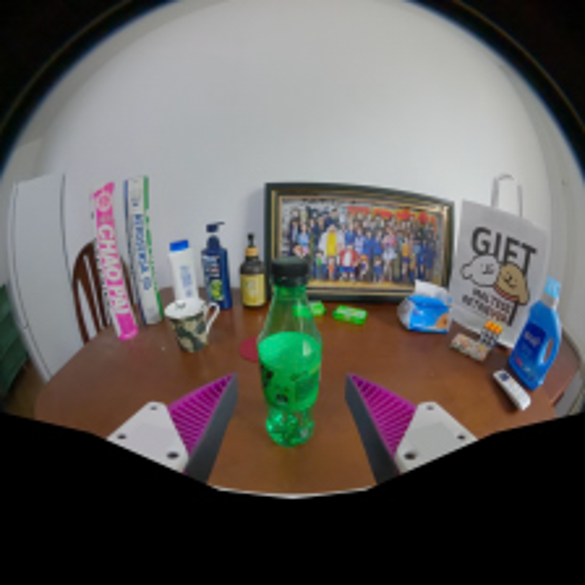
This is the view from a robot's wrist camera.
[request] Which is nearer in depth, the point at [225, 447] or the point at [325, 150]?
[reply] point at [225, 447]
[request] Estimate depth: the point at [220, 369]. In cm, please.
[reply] 40.7
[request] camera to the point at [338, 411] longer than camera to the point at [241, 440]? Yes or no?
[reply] yes
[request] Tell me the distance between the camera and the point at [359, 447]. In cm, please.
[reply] 25.0
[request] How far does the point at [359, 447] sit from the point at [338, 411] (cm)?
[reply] 7.6
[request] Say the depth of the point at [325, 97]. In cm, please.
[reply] 53.2
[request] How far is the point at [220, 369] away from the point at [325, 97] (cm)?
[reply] 82.8
